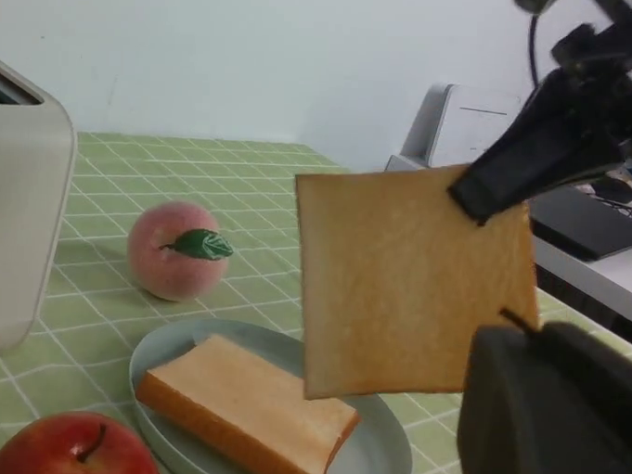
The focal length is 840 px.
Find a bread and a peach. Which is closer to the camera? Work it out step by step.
Bread: pixel (221, 392), depth ≈ 49.7 cm
Peach: pixel (180, 251), depth ≈ 62.2 cm
Compare the depths: 49.7 < 62.2
Closer to the camera: bread
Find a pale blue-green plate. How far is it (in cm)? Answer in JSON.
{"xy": [378, 467], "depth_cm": 53.1}
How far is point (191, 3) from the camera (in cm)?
97.6
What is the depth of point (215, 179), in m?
0.946
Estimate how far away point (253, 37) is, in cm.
106.9
